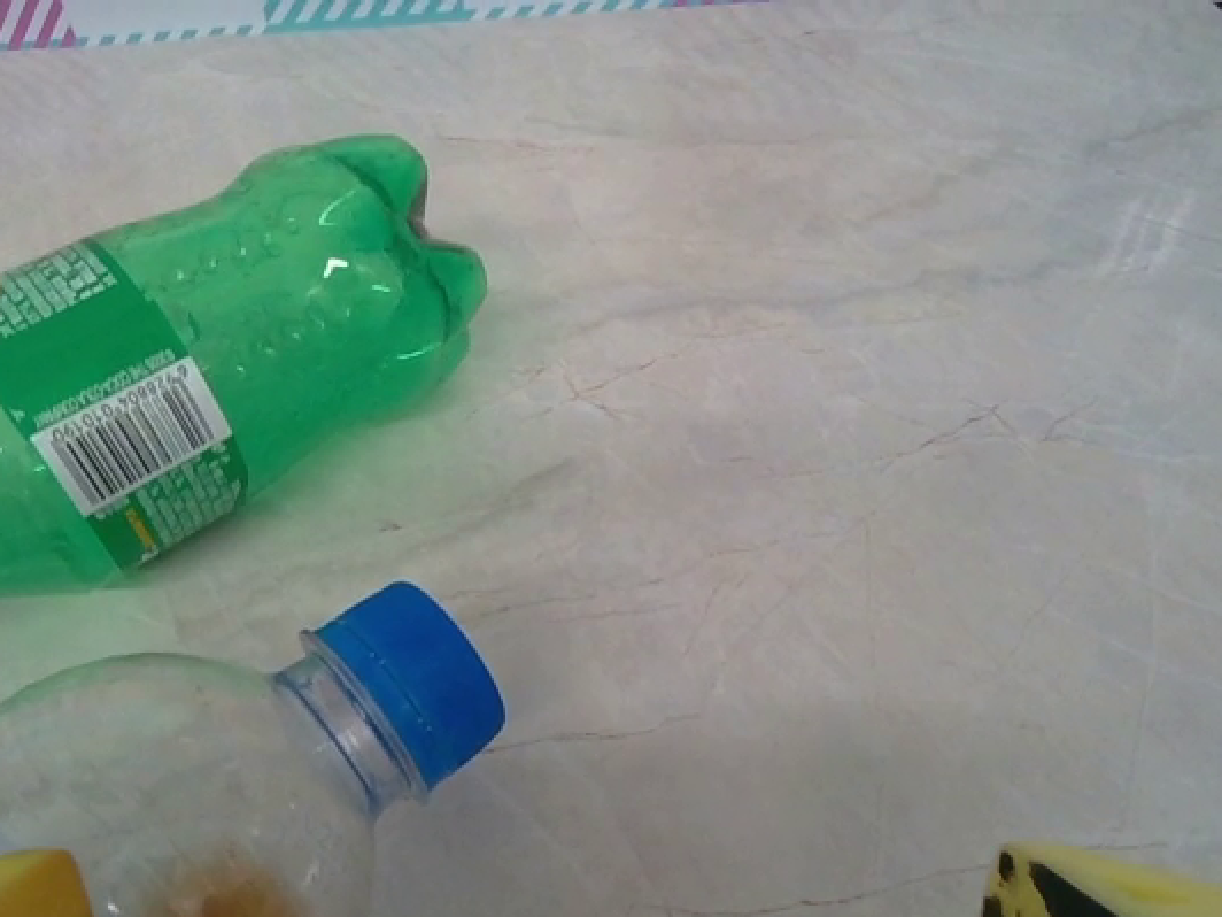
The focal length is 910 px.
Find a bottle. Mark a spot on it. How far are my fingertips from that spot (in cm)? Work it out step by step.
Where the fingertips would meet: pixel (534, 895), depth ≈ 9.3 cm
Bottle: pixel (67, 414), depth ≈ 15.7 cm
Ahead = object depth − fingertip depth = 15.7 − 9.3 = 6.4 cm
Right of the fingertips ≈ -8.0 cm
Down from the fingertips ≈ -5.9 cm
Straight-line distance = √(ahead² + right² + down²) = √(6.4² + (-8.0)² + (-5.9)²) = 11.8 cm
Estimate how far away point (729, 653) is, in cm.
17.8
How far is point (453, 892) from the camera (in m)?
0.15
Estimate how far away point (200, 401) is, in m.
0.17
